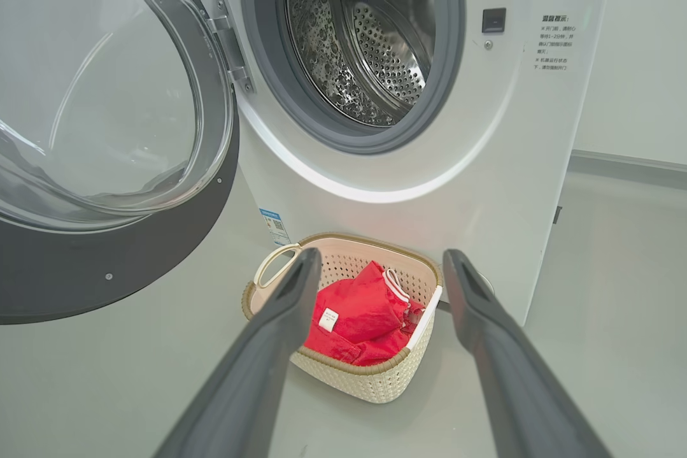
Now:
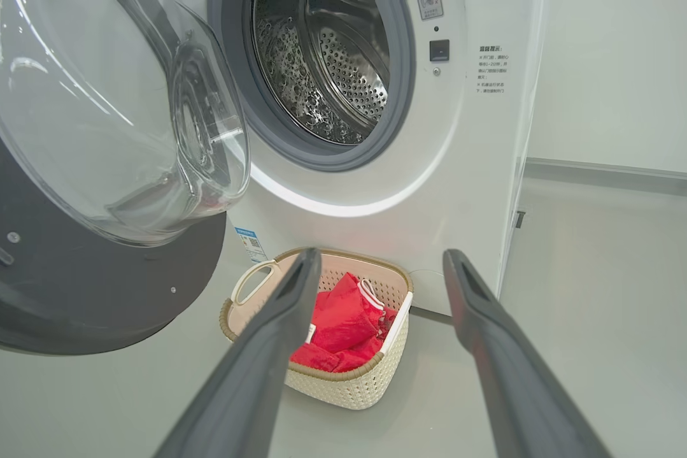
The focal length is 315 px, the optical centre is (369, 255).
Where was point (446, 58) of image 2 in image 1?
[501, 30]
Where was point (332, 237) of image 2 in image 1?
[358, 224]
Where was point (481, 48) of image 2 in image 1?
[544, 18]
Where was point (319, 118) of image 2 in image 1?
[349, 99]
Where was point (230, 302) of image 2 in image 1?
[252, 284]
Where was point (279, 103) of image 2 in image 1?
[311, 81]
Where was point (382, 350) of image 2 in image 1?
[409, 346]
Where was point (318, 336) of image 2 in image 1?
[340, 325]
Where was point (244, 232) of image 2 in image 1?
[268, 213]
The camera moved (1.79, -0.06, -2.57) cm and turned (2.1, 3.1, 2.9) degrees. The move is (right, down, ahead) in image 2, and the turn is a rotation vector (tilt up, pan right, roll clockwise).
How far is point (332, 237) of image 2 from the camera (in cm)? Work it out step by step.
Match in image 1: (358, 224)
Lens distortion: small
Corrected for the turn = (358, 224) rotated by (-2.1, -3.1, -2.9) degrees = (340, 237)
Disparity in x = 340 − 332 = 8 px, too small to triangulate
Depth ≈ 58.8 cm
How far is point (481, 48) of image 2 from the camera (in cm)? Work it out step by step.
Match in image 1: (544, 18)
Lens distortion: too large to triangulate
Depth ≈ 32.6 cm
